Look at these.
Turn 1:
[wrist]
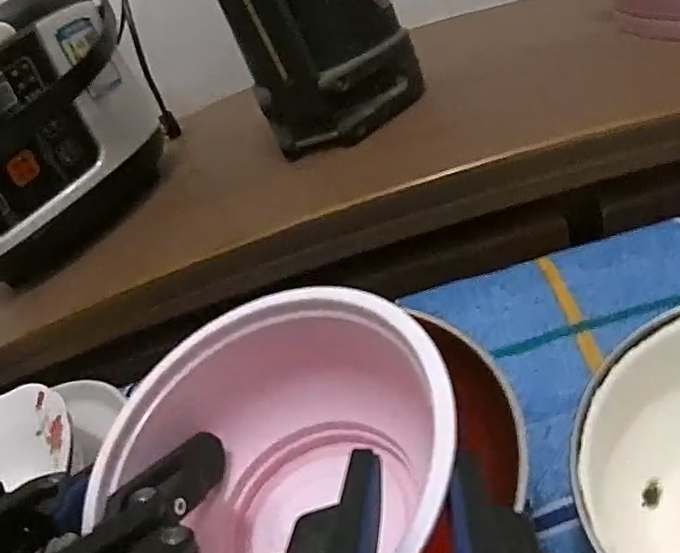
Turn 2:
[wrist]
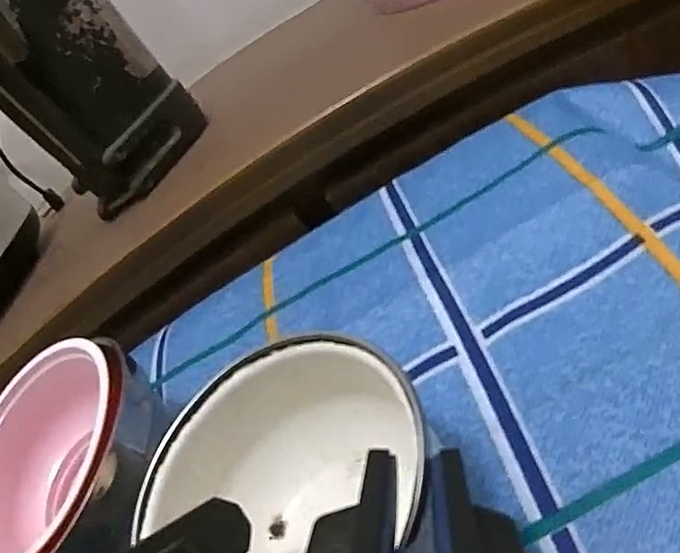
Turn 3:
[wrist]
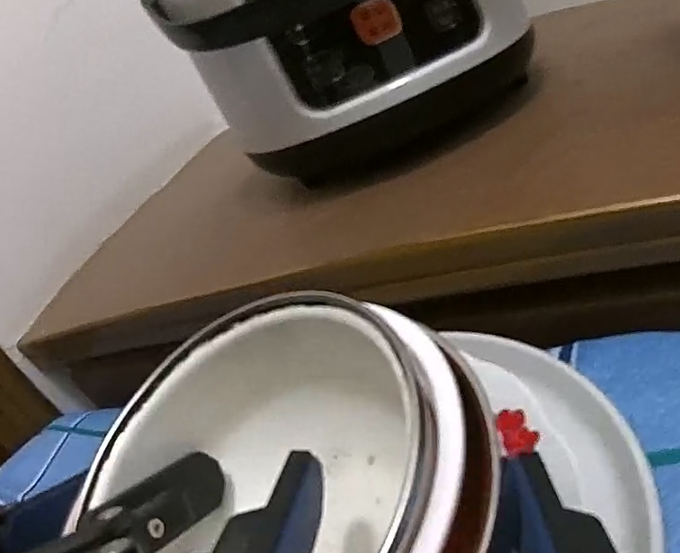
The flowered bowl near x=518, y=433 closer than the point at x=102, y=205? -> yes
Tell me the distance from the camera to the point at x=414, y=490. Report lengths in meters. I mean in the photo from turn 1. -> 0.154 meters
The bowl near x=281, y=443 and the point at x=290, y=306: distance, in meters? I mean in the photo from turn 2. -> 0.106 meters
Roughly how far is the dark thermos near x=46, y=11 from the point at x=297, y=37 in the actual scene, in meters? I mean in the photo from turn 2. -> 0.256 meters
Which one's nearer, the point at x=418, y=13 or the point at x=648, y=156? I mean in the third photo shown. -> the point at x=648, y=156
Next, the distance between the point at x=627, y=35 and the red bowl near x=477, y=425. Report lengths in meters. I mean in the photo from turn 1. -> 0.368 meters
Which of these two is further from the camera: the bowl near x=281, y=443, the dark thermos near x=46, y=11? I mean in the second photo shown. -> the dark thermos
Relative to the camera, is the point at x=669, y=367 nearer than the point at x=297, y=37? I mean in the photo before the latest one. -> yes
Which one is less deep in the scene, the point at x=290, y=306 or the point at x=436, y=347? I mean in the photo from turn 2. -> the point at x=436, y=347
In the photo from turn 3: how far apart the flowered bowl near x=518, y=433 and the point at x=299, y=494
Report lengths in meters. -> 0.070 meters
